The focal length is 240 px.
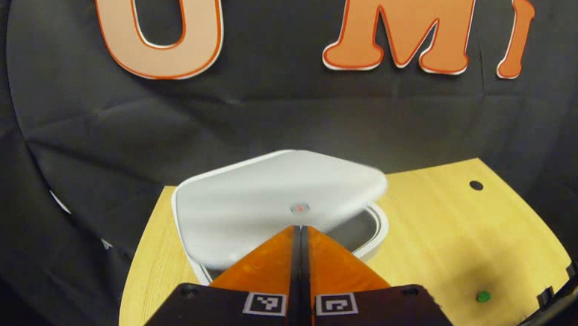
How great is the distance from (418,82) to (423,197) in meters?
0.419

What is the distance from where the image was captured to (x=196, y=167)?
0.627m

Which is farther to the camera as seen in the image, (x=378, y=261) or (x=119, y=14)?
(x=378, y=261)

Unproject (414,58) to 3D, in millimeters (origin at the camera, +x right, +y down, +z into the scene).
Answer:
(266, -240, 408)

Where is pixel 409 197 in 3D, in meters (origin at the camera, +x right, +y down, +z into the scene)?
(0.375, 0.135, 0.682)

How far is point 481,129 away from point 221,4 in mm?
858

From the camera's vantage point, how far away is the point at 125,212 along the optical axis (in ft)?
2.252

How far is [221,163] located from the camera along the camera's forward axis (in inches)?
24.29

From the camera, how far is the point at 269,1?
0.308m

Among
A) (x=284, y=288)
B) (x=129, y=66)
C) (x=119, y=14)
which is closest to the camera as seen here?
(x=284, y=288)

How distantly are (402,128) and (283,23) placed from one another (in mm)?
424

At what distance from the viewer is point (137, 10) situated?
0.286 metres

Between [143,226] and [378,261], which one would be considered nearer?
[378,261]

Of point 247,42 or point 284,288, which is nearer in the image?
point 284,288

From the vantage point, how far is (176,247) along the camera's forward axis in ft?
1.835

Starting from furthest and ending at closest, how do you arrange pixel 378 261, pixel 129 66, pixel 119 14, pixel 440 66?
pixel 378 261 > pixel 440 66 > pixel 129 66 > pixel 119 14

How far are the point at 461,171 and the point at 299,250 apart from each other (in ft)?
2.958

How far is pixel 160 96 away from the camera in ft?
1.464

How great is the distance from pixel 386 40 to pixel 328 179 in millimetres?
337

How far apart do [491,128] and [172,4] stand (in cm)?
99.8

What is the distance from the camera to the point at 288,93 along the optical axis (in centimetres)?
45.9

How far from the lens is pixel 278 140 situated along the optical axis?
1.847 ft

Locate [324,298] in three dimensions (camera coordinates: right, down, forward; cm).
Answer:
(1.2, 5.7, 7.4)
